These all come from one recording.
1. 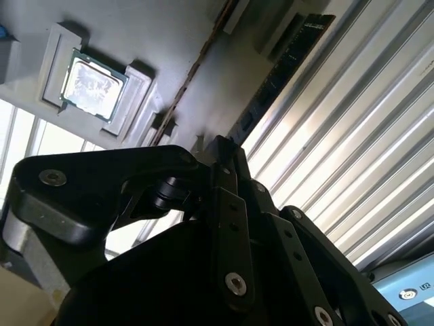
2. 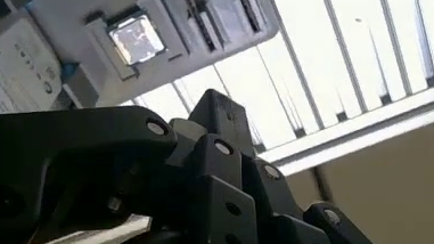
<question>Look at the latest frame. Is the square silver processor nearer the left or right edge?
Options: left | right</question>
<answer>left</answer>
